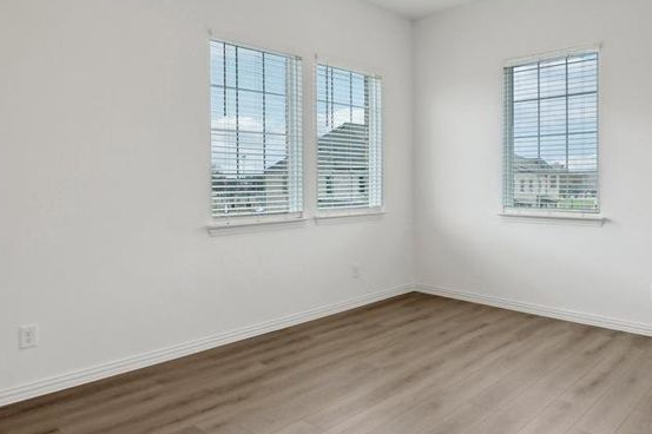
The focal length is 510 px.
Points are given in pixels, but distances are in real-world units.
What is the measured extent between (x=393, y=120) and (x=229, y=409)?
332 centimetres

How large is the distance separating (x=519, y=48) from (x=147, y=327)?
12.4 ft

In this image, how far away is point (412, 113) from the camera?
538cm

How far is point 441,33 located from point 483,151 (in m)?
1.33

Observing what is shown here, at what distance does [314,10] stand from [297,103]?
865 millimetres

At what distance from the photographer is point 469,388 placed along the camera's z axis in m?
2.96

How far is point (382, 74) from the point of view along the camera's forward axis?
5.05 meters

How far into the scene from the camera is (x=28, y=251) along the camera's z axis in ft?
10.3

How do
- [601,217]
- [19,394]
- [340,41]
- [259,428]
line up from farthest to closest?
[340,41] → [601,217] → [19,394] → [259,428]

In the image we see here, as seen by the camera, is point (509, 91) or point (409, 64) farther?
point (409, 64)

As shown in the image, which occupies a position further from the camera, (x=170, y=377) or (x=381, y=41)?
(x=381, y=41)

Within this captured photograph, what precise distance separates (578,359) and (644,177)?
153cm

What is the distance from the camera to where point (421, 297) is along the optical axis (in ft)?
17.2

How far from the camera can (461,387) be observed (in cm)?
299

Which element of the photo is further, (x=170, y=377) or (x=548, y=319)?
(x=548, y=319)

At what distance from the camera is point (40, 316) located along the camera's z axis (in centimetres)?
319

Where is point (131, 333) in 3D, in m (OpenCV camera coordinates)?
(-1.24, 0.75, 3.54)

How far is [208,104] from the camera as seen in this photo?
12.5 feet

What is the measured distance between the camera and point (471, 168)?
4893 mm

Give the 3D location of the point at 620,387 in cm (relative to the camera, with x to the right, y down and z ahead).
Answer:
(174, 100, 285)

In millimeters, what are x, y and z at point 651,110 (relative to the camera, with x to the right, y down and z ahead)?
(2509, -823, 3609)

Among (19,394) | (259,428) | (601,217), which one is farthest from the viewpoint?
(601,217)

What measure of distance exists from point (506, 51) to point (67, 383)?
4.24 metres
